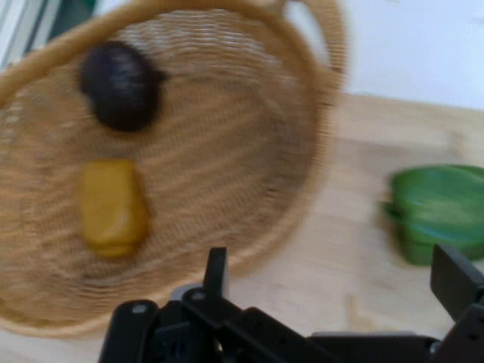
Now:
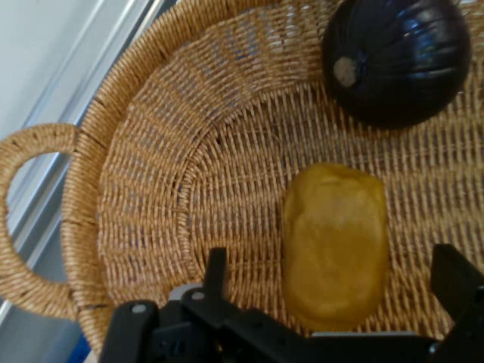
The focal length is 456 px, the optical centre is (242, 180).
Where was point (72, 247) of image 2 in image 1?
out of view
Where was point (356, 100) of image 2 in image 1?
[106, 117]
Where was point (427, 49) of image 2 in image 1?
[126, 77]
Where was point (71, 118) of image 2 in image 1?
out of view
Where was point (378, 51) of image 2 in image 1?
[103, 85]
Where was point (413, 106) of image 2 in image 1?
[133, 111]
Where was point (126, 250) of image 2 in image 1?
out of view
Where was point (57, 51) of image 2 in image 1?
out of view
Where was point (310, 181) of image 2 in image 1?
[88, 170]
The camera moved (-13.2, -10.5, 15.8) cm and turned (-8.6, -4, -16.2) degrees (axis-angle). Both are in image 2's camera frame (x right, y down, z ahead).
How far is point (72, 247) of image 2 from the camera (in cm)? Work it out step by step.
Same point in image 1: out of view, so can't triangulate
Depth by eye ~ 25.2 cm
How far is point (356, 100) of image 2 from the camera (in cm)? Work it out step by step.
Same point in image 1: (106, 117)
Lens distortion: small
Corrected for the turn = (106, 117) rotated by (8.6, 4, 16.2) degrees = (168, 15)
Disparity in x = 168 - 356 = -188 px
Pixels from centre = 168 - 242 = -74 px
Depth = (focal length * move right - pixels from centre * move ahead) / disparity = (456 * (-13.2) - (-74) * 15.8) / (-188) = (-6019.2 - (-1169.2)) / (-188) = -4850 / (-188) = 25.8 cm
